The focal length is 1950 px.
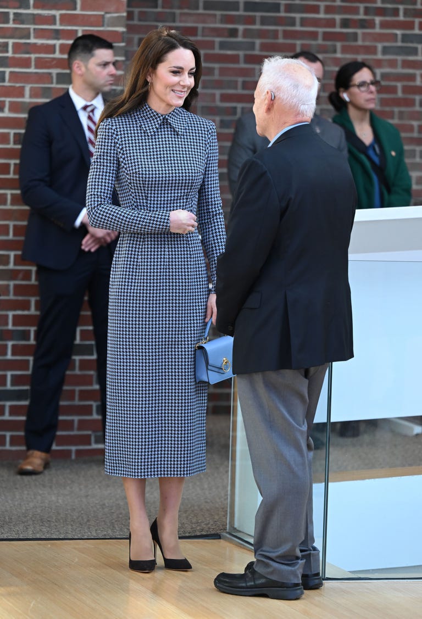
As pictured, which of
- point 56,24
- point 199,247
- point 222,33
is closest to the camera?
point 199,247

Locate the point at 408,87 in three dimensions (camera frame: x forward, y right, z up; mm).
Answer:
(12172, 1234, 1390)

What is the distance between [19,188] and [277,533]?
4.39 metres

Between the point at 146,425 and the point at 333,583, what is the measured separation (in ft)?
2.53

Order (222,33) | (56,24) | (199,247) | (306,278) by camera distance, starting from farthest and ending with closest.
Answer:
(222,33)
(56,24)
(199,247)
(306,278)

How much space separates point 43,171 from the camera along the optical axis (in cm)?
899

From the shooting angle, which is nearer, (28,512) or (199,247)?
(199,247)

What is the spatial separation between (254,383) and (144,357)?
0.68 metres

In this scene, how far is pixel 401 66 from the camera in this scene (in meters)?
12.1

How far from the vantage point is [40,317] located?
9242mm

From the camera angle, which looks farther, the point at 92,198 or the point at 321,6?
the point at 321,6

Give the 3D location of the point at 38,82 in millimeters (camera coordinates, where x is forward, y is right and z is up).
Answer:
(9500, -840, 1106)

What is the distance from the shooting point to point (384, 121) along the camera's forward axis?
1082 cm

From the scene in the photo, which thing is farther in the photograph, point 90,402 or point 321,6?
point 321,6

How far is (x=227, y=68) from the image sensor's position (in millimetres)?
11758

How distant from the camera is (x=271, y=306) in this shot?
5.32 m

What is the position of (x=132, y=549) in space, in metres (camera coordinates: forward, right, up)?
(6.16, -0.25, -0.76)

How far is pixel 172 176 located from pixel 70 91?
125 inches

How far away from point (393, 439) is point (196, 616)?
1400 millimetres

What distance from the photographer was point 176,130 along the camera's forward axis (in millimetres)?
6203

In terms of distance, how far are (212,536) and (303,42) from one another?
5.32 metres

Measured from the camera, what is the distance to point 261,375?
5.48m

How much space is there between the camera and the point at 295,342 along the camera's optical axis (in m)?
5.31
